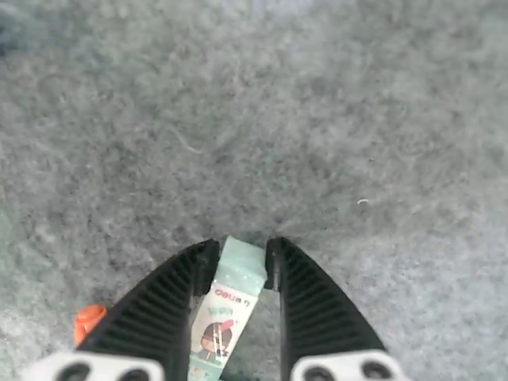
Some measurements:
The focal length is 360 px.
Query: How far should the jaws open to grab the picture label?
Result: The picture label: about 1.7 centimeters.
